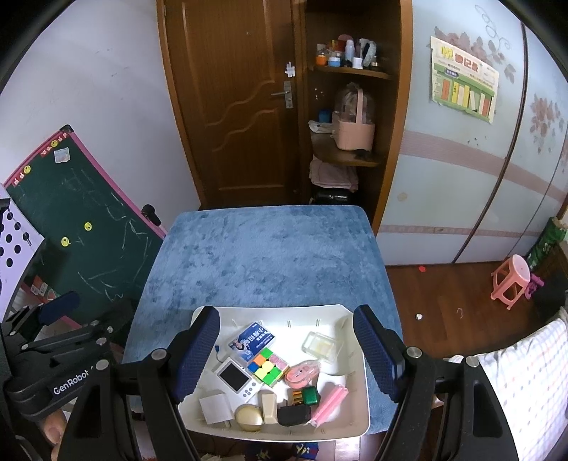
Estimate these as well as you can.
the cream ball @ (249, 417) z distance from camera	12in
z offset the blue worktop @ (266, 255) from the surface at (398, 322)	6in
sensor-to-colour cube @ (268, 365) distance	13in
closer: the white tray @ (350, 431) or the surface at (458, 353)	The white tray @ (350, 431)
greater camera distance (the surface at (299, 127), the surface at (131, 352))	The surface at (299, 127)
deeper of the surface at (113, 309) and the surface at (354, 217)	The surface at (354, 217)
